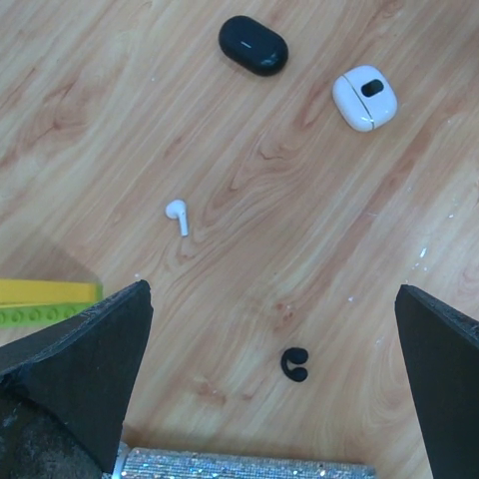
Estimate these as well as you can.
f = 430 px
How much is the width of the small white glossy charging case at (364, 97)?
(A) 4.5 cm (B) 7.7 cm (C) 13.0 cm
(A) 4.5 cm
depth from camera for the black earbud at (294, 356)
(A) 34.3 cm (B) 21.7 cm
(A) 34.3 cm
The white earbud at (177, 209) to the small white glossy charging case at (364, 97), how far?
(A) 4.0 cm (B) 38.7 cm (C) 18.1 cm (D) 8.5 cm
(C) 18.1 cm
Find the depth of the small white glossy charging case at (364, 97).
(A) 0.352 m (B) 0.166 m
(A) 0.352 m
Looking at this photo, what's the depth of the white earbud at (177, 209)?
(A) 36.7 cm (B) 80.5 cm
(A) 36.7 cm
